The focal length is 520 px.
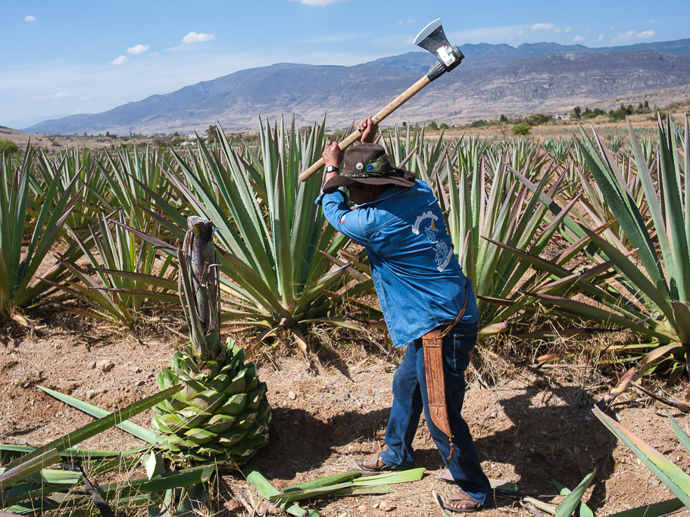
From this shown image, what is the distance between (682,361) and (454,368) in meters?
1.54

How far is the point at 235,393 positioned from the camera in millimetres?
2280

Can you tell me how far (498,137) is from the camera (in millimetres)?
33468

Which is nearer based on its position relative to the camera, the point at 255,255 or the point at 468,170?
the point at 255,255

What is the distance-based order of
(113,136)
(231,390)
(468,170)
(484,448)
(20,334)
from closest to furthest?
(231,390) → (484,448) → (20,334) → (468,170) → (113,136)

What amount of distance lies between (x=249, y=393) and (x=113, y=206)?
12.1ft

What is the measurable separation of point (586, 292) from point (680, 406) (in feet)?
2.74

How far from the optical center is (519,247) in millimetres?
3233

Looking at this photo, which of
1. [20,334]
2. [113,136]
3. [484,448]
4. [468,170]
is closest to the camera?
[484,448]

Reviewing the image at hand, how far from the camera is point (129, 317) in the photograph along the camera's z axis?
3479 mm

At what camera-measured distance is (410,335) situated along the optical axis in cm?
213

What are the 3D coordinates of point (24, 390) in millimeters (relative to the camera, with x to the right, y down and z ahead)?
(-1820, 753, 2889)

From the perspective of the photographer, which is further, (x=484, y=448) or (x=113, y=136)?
(x=113, y=136)

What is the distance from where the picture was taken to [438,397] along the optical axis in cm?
208

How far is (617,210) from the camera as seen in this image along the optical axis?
9.17 ft

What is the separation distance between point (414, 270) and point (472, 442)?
2.51 ft

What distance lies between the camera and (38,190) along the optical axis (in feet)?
18.3

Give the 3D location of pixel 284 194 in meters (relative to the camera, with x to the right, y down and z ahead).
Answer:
(-0.34, -0.36, 2.90)

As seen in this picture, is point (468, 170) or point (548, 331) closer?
point (548, 331)

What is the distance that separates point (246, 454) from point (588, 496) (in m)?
1.60

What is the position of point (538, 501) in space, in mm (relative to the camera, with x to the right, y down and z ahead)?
(819, 1033, 2232)

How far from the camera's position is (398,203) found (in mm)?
2035

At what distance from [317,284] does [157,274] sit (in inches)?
71.5
